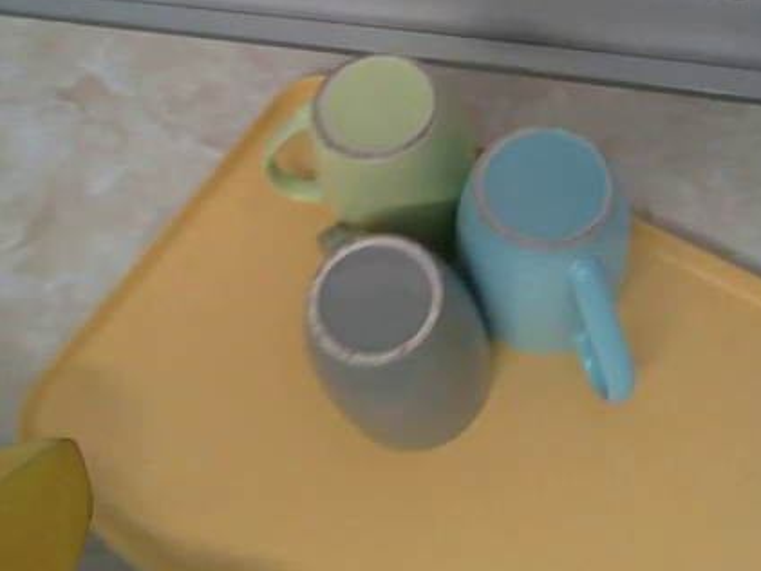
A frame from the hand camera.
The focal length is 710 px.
**Question:** Compute the x-y correction (gripper frame, no approach) needed to point the gripper at the smooth orange-yellow tray @ (704, 486). Reply in plain English.
**Answer:** Translate 122 millimetres to the right and 181 millimetres down.

**Question:** How far are you from the pale green mug @ (378, 134)? Measure from the fingertips. Reply in plain English.
**Answer:** approx 222 millimetres

**Question:** What is the lateral distance, with direction, from the gripper tips to the light blue mug @ (541, 230)? Reply in plain English.
**Answer:** It comes to 42 millimetres to the right.

**Question:** Estimate the straight-line distance from the gripper tips to the grey mug @ (393, 346). Reply in plain English.
**Answer:** Estimated at 169 millimetres.

**Question:** Robot, how far forward along the gripper's axis is the light blue mug @ (541, 230) from your fingertips? Reply in plain English.
**Answer:** About 173 millimetres along the axis.

